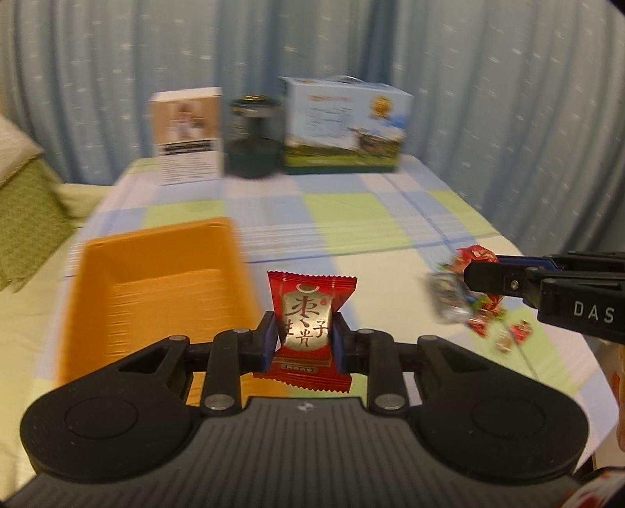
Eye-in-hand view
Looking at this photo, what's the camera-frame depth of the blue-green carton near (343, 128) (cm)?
It's about 58.5 centimeters away.
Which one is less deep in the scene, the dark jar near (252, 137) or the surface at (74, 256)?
The surface at (74, 256), by the look of it.
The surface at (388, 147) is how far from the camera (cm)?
63.3 centimeters, roughly.
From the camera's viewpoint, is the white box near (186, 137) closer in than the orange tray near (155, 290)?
Nope
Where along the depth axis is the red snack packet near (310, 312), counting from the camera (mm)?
That's 134 millimeters.
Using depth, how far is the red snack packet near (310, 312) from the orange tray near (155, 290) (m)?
Roughly 0.295 meters in a straight line.
